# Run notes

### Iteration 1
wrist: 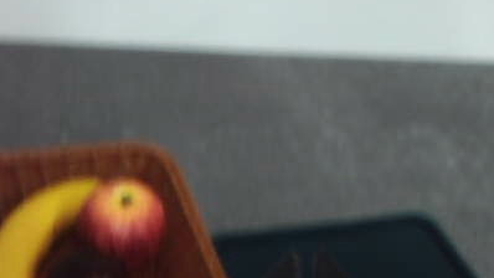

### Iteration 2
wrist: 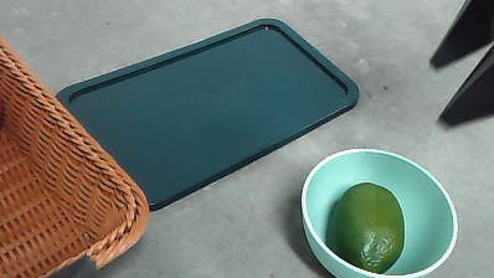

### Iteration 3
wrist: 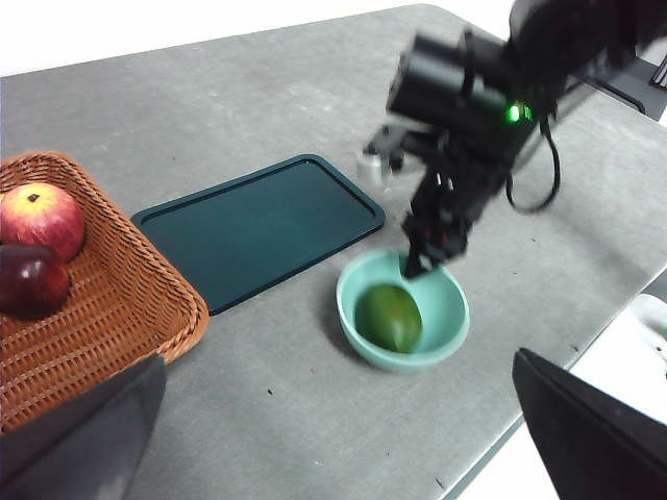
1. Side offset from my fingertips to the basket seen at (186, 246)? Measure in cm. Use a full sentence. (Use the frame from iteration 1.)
The lateral move that lines the hand up with the basket seen at (186, 246) is 9.8 centimetres left.
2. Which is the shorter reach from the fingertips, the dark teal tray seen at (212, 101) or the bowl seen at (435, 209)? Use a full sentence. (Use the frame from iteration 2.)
The hand is nearer to either the dark teal tray seen at (212, 101) or the bowl seen at (435, 209), and that one is the bowl.
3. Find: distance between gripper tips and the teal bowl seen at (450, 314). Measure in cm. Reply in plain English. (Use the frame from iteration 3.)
Distance from the fingertips to the teal bowl seen at (450, 314): 34.4 centimetres.
